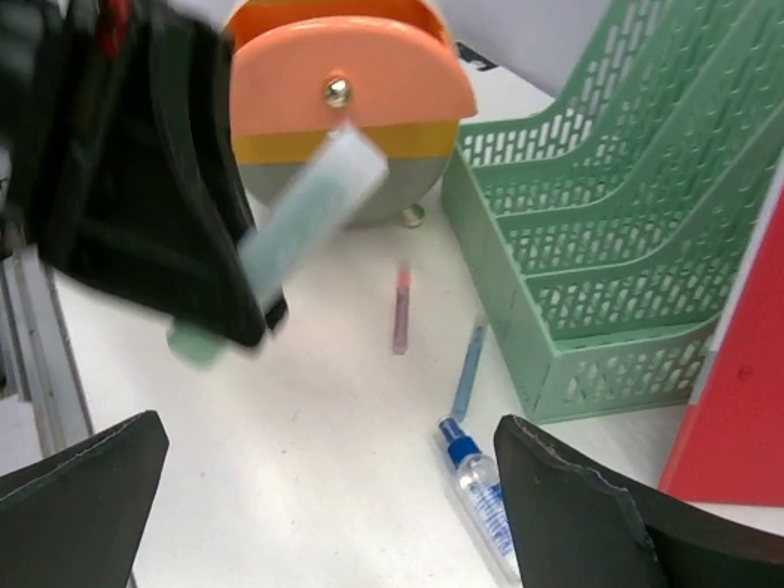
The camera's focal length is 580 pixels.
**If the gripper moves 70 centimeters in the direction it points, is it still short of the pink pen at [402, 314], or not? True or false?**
False.

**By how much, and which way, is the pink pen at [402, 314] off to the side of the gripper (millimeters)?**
Estimate: 50 millimeters right.

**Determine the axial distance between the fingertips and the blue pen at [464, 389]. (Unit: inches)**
Approx. 8.4 inches.

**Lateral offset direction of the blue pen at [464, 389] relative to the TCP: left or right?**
I'm going with right.

